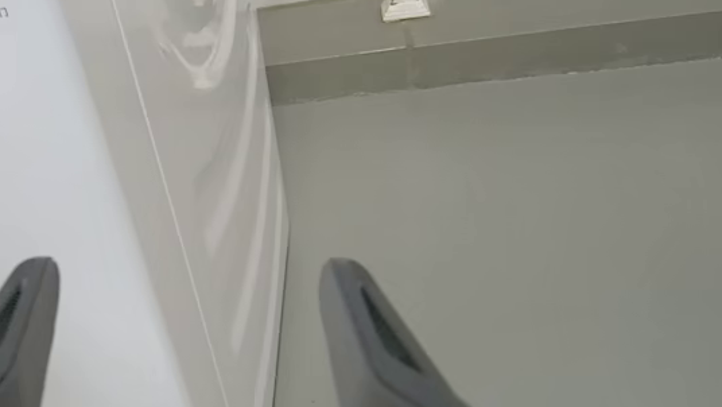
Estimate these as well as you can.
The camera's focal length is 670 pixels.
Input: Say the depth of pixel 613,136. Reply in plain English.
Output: Roughly 94.3 cm.
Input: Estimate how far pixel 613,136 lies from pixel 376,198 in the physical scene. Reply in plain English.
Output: Close to 31.1 cm.
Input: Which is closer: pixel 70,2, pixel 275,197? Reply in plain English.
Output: pixel 70,2
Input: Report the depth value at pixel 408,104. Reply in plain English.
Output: That's 104.8 cm.
